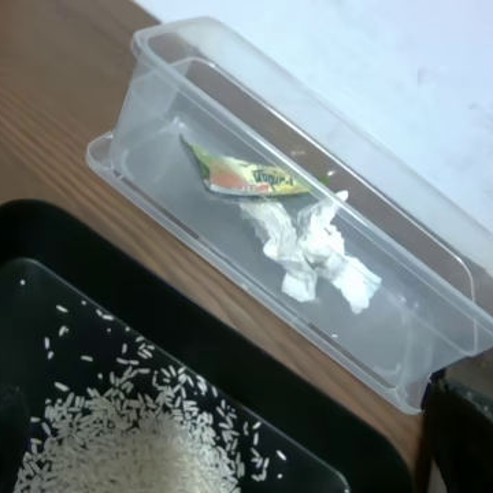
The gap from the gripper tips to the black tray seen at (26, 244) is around 198 millimetres.
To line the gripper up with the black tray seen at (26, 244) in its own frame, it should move 113 millimetres left and 38 millimetres down.
